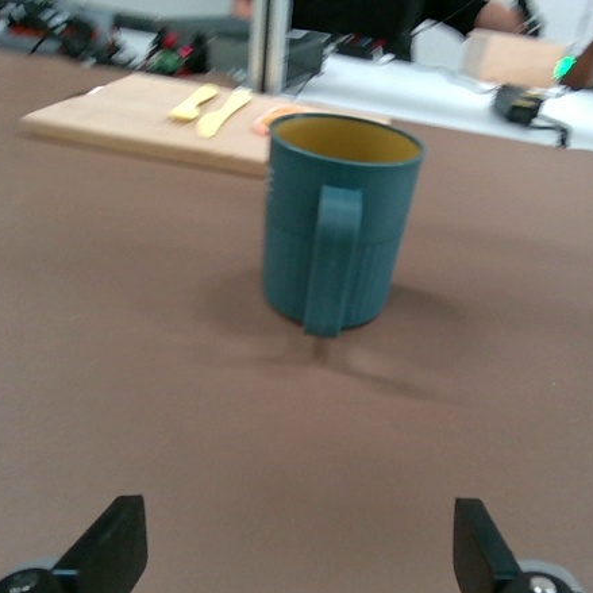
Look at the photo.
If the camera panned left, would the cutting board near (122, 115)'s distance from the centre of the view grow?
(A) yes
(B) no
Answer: B
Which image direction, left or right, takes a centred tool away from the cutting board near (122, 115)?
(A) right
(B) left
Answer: A
